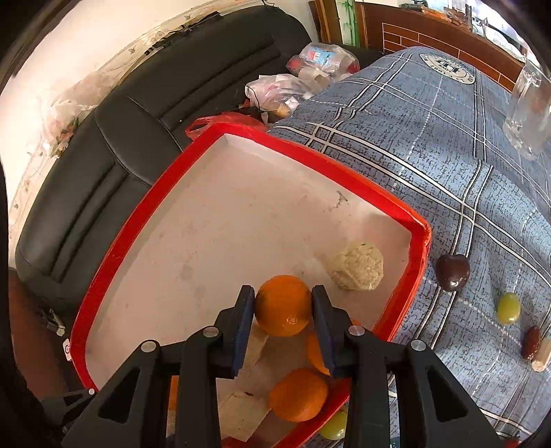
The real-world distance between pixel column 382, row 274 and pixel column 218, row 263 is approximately 11.3 centimetres.
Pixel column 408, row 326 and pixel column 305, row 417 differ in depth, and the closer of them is pixel column 305, row 417.
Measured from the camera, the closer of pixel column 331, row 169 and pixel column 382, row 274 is pixel column 382, row 274.
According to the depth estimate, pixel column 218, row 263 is 15.4 centimetres from the camera.
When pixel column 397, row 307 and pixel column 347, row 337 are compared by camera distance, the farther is pixel column 397, row 307.
